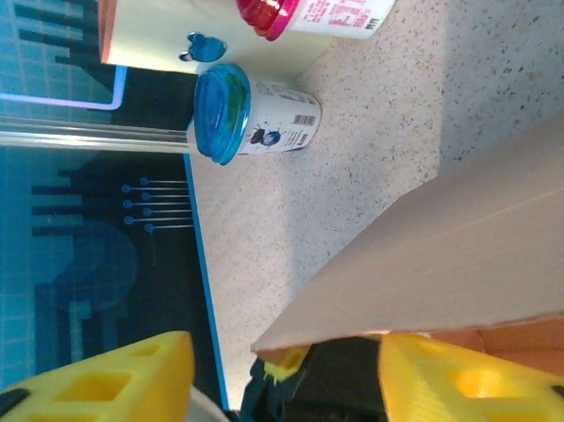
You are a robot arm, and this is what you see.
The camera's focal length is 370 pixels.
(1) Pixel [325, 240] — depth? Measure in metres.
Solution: 0.384 metres
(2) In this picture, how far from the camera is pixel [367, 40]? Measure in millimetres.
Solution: 324 millimetres
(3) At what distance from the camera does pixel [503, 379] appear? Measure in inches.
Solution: 2.6 inches
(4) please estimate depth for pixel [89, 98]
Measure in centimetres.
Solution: 71.5 centimetres
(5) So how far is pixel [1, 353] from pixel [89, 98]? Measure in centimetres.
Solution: 47.5 centimetres
